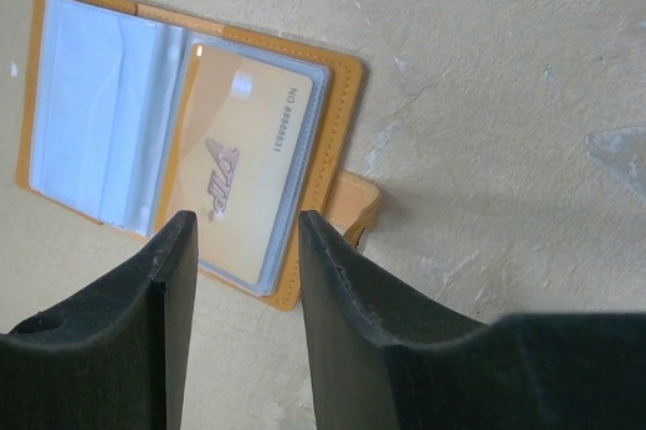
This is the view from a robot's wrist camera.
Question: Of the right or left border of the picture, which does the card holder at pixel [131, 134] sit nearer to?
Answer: left

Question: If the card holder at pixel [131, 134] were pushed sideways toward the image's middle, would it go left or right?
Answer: right

